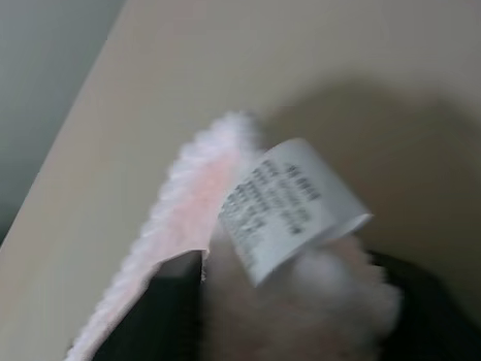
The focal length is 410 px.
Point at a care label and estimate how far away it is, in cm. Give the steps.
Location: (294, 206)
Endpoints: (229, 236), (336, 176)
Size in the image = sqrt((336 - 229)**2 + (236 - 176)**2) = 123 px
Real size ~ 2.4 cm
Depth = focal length * real size / size in the image = 410 * 2.4 / 123 = 8.0 cm
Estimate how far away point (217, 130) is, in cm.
12.6
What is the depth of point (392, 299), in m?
0.072
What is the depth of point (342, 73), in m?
0.118
